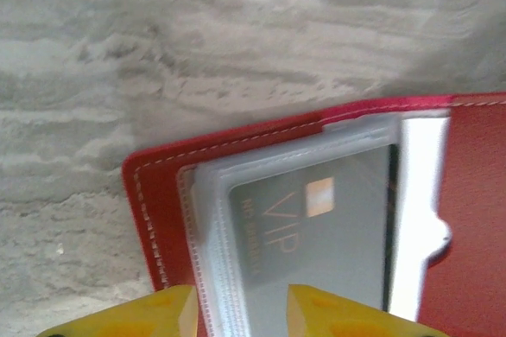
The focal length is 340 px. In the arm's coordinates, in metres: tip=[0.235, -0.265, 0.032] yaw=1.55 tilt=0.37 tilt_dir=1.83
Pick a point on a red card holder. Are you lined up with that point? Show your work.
Red card holder: pixel (466, 301)
Going straight down, the gripper lands at: (231, 284)
Gap right in the image ≈ 0.092 m
Gap up in the image ≈ -0.026 m
Image right, in the arm's axes = (cos(yaw), sin(yaw)) = (cos(1.55), sin(1.55)) = (0.021, 1.000)
Image up, in the arm's axes = (-sin(yaw), cos(yaw)) = (-1.000, 0.021)
Move = gap right × image right + gap up × image up = 0.092 × (0.021, 1.000) + (-0.026) × (-1.000, 0.021) = (0.028, 0.091) m
Target = tip + move = (0.235, -0.265) + (0.028, 0.091) = (0.263, -0.174) m
Distance to move = √(0.028² + 0.091²) = 0.095 m
Lined up (within 0.02 m)? 0.095 ≥ 0.02, so no
